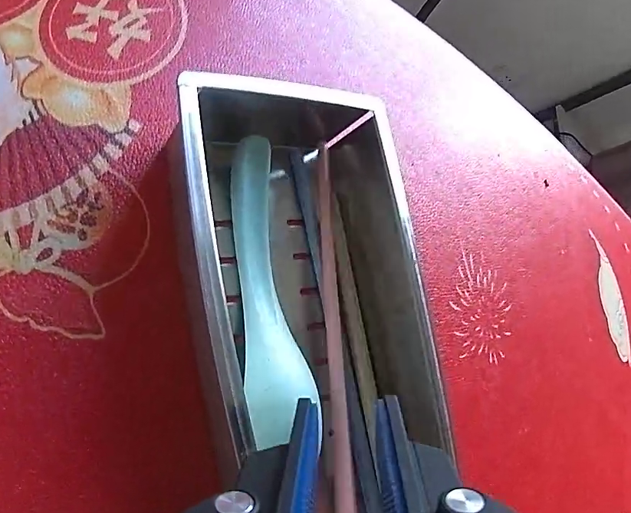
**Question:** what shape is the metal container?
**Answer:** It's a long open-topped rectangular box.

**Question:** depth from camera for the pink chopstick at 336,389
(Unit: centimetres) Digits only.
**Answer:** 20.1

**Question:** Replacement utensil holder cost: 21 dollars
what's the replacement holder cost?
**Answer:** 21 dollars

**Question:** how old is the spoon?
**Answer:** can't tell from a photo

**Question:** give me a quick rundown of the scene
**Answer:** An open metal holder sits on a red patterned surface with a pale green spoon and some thin sticks inside. Two dark gripper fingers with blue inner faces reach in from the bottom edge. The background at the top right is greyish.

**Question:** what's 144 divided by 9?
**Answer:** 16

